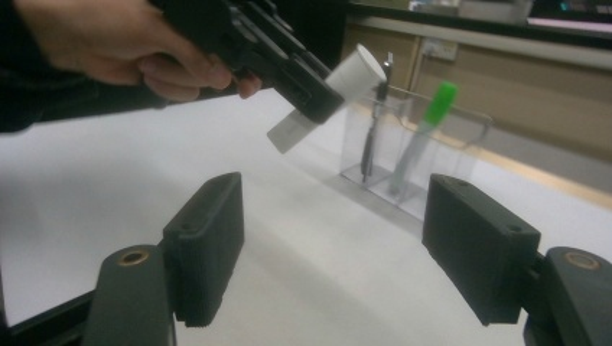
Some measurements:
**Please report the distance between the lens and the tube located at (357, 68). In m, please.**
0.193 m

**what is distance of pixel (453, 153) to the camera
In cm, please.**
26.3 cm

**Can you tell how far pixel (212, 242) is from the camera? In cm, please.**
7.2 cm

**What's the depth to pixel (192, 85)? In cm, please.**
22.4 cm

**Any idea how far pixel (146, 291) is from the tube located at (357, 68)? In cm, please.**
17.4 cm

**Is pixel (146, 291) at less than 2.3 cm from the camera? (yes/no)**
no

